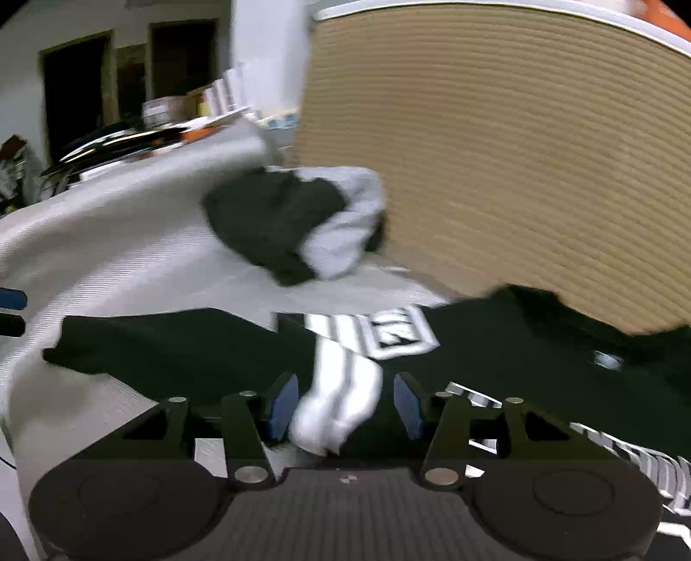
Q: Tell me how far into the scene the point at (x=411, y=215) sits, measured from the camera. (in centimetres)
A: 41.4 cm.
Q: Tell me how far into the scene the point at (x=463, y=439) sits, measured from the camera. (in centimetres)
A: 6.5 cm.
Q: Tell me how far into the scene the point at (x=270, y=172) sits, measured from the camera. (in centimetres)
A: 41.6 cm.
Q: Tell me how far into the scene the point at (x=135, y=174) sits, measured from the camera. (in centimetres)
A: 33.8 cm.
Q: Tell me how far into the scene the point at (x=91, y=249) sits, measured from the camera. (in centimetres)
A: 32.5 cm.
